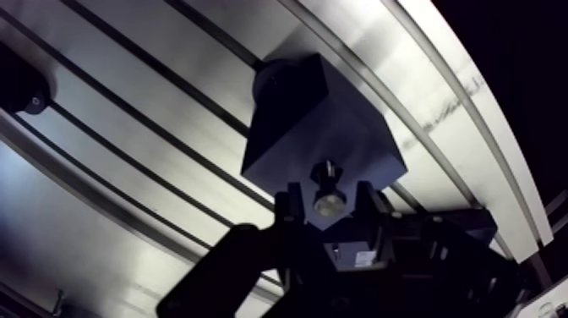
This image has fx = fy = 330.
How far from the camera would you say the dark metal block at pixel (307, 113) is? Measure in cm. 17.2
